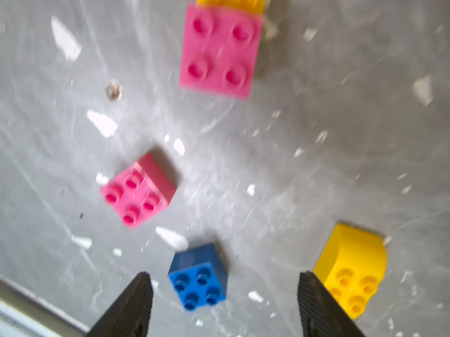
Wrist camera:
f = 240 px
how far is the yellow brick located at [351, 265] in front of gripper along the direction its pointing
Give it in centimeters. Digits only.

4.5

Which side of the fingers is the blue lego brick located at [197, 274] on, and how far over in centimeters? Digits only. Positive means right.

-1.7

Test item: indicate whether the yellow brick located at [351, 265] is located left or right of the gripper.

right

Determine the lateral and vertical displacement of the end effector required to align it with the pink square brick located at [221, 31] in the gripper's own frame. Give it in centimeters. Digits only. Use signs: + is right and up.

-0.1, 8.3

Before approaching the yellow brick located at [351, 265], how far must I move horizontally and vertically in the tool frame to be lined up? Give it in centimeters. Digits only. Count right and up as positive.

8.1, -4.3

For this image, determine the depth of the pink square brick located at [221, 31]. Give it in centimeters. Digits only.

10.1

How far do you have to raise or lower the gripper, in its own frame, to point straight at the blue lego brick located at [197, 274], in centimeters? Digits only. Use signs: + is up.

-5.7

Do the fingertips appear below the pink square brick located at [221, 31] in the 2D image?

yes

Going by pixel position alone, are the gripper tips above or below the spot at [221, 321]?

above

